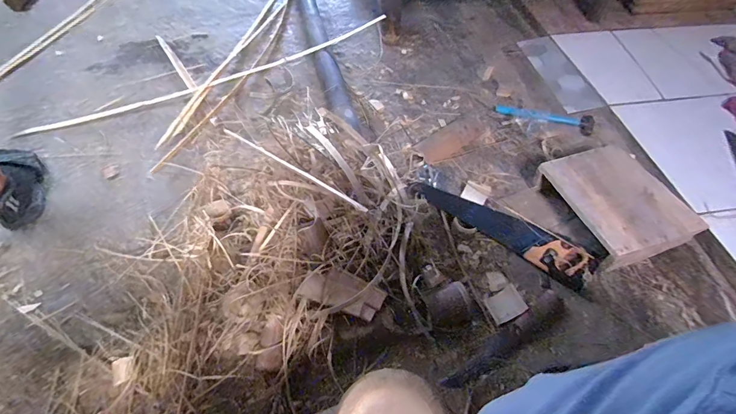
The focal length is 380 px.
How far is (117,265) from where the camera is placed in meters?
0.856

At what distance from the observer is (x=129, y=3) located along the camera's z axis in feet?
4.930

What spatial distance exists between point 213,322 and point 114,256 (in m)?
0.313

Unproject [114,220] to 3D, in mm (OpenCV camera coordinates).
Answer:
(-621, 33, 935)

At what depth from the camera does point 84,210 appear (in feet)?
3.127

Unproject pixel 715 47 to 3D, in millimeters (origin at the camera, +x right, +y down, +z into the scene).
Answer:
(1134, -520, 1249)

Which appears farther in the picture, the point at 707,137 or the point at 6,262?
the point at 707,137

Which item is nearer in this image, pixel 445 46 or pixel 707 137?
pixel 707 137

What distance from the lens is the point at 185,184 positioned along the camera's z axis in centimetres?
98.0

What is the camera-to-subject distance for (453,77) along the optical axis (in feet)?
4.173

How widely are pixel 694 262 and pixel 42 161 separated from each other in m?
1.603

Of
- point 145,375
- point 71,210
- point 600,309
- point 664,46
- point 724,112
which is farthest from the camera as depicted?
point 664,46

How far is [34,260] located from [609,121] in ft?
4.928

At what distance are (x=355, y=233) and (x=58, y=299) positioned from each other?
0.644 metres

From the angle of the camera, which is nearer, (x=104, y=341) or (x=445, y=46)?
(x=104, y=341)

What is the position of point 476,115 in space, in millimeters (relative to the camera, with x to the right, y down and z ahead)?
(328, -276, 1155)

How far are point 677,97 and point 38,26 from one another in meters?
2.290

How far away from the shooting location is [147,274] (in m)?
0.837

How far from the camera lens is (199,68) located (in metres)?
1.287

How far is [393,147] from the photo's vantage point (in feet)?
3.570

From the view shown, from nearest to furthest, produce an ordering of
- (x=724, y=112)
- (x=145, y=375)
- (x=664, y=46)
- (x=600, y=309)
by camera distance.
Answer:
(x=145, y=375)
(x=600, y=309)
(x=724, y=112)
(x=664, y=46)

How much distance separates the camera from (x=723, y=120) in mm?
1070

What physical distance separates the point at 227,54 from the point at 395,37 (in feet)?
1.930
